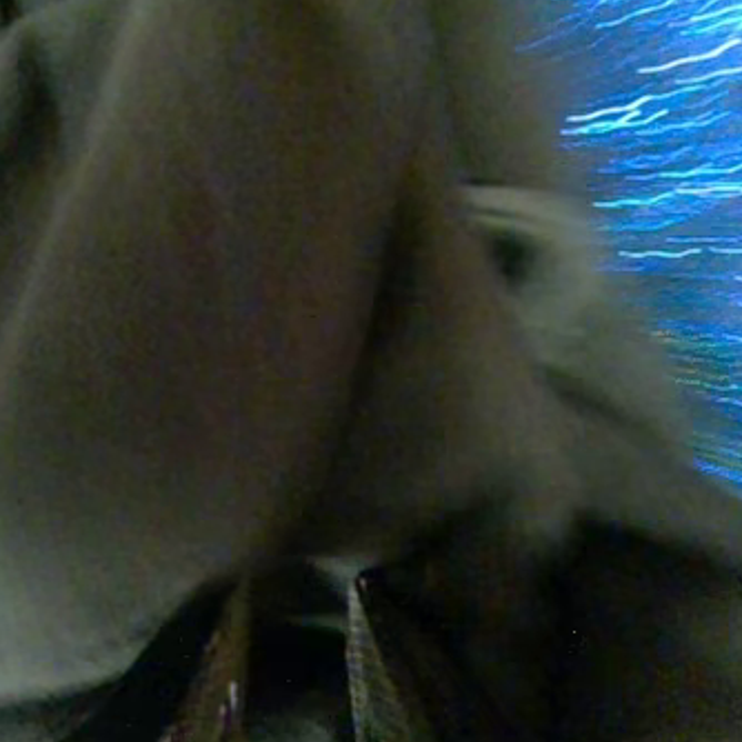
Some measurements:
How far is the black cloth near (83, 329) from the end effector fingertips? About 5.2 cm.
